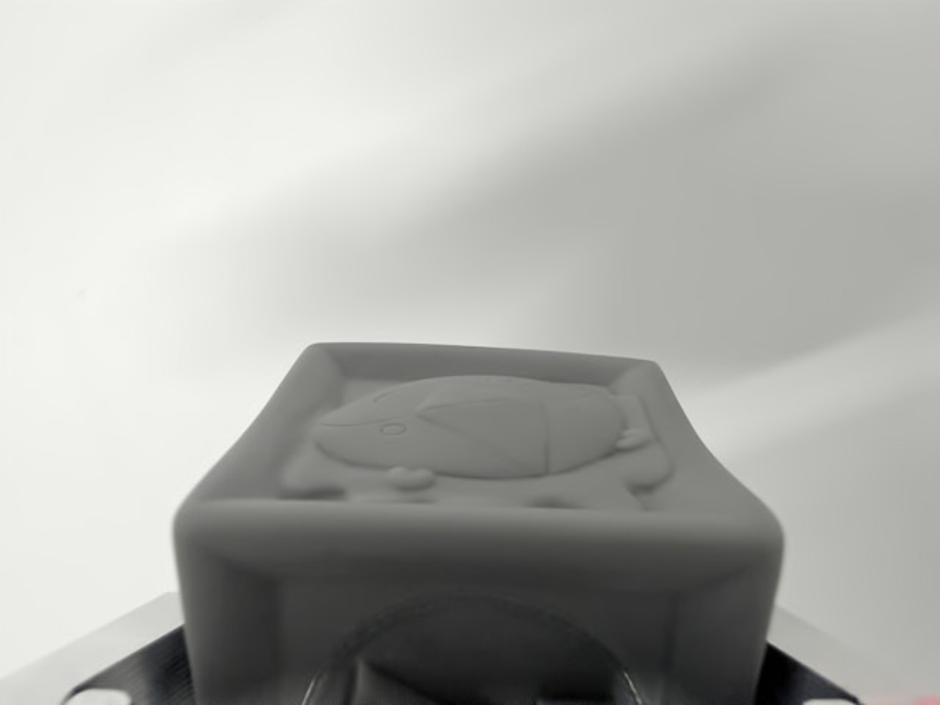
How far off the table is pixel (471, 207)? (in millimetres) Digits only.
0
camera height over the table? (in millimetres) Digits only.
198
